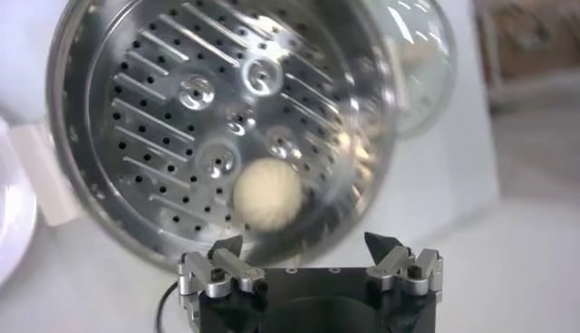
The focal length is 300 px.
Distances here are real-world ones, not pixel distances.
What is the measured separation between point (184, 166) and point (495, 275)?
1.765 ft

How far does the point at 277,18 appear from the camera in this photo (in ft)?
1.001

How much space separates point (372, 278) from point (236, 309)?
0.068 m

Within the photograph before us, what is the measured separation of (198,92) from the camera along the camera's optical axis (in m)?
0.295

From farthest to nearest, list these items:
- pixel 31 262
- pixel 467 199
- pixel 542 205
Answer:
pixel 542 205
pixel 467 199
pixel 31 262

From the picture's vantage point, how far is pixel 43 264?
38.3cm

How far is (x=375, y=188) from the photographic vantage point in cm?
30.1

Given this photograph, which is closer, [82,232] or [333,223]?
[333,223]

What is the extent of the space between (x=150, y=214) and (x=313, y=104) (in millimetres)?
197

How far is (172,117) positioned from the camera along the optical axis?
28.7cm

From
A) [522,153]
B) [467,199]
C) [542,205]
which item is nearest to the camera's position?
[467,199]

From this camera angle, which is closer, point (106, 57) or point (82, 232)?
point (106, 57)

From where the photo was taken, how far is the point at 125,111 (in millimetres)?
274

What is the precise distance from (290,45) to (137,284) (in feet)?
1.250

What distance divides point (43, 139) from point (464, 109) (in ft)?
2.078

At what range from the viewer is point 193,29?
0.286 m

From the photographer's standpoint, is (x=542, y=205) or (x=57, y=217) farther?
(x=542, y=205)

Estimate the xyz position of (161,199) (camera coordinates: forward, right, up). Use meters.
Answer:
(0.285, -0.125, -0.026)

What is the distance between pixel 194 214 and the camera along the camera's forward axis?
29.4 centimetres

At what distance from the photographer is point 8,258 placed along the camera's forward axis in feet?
1.166

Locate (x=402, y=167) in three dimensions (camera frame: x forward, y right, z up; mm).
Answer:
(545, 201, 7)

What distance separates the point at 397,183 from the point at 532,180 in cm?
55.4

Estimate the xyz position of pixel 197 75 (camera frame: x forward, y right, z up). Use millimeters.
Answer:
(292, -94, 94)
